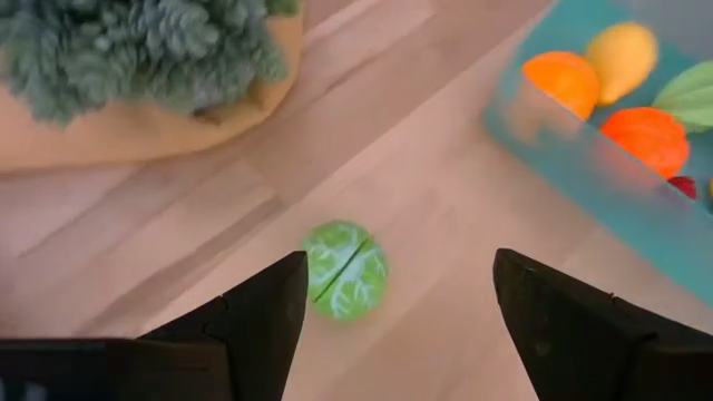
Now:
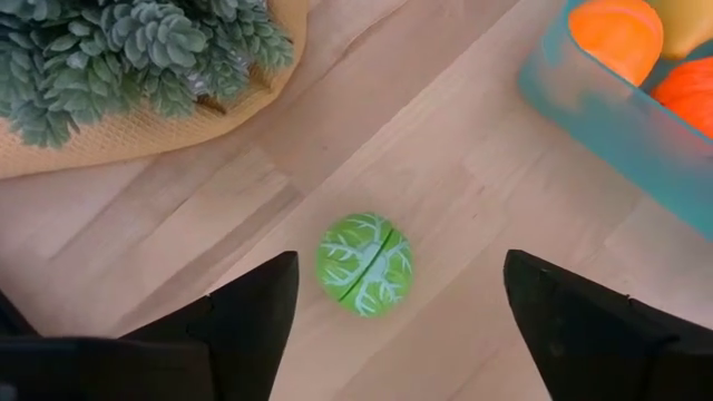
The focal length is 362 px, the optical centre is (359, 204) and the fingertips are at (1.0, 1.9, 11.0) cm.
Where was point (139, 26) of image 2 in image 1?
[164, 16]
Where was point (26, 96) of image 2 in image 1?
[48, 67]
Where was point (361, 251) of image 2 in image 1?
[338, 251]
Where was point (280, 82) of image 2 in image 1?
[272, 103]
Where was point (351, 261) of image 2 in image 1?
[328, 260]
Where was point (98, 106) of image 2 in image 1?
[113, 84]
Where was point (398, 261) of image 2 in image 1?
[372, 264]
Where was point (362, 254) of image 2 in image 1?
[339, 254]
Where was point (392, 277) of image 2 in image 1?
[367, 279]
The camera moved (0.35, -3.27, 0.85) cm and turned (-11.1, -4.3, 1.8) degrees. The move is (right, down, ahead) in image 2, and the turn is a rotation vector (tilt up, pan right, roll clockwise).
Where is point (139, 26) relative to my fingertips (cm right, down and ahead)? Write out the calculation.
Match in image 1: (164, 16)
Lens distortion: small
With the camera's turn undone = (164, 16) rotated by (11.1, 4.3, -1.8) degrees = (168, -67)
Disparity in y = -67 - 26 = -93 px
Pixels from centre = -67 - 204 = -271 px
Depth = (focal length * move down - pixels from centre * move ahead) / disparity = (362 * (-3.27) - (-271) * 0.85) / (-93) = (-1183.74 - (-230.35)) / (-93) = -953.39 / (-93) = 10.3 cm
Right of the camera = (x - centre x) * depth / focal length = (139 - 359) * 10.3 / 362 = -6.3 cm
Down from the camera = (y - centre y) * depth / focal length = (26 - 204) * 10.3 / 362 = -5.1 cm
From the fingertips = (right, down, depth) - fingertips = (-6.3, -5.1, 10.3) - (1.0, 1.9, 11.0) = (-7.3, -7.0, -0.7) cm
Between the fingers? no
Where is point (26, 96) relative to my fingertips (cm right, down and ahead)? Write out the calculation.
Match in image 1: (48, 67)
Lens distortion: small
With the camera's turn undone = (48, 67) rotated by (11.1, 4.3, -1.8) degrees = (62, 2)
Disparity in y = 2 - 96 = -94 px
Pixels from centre = 2 - 204 = -202 px
Depth = (focal length * move down - pixels from centre * move ahead) / disparity = (362 * (-3.27) - (-202) * 0.85) / (-94) = (-1183.74 - (-171.7)) / (-94) = -1012.04 / (-94) = 10.8 cm
Right of the camera ~ -10.1 cm
Down from the camera ~ -3.2 cm
From the fingertips = (right, down, depth) - fingertips = (-10.1, -3.2, 10.8) - (1.0, 1.9, 11.0) = (-11.1, -5.1, -0.2) cm
Between the fingers? no
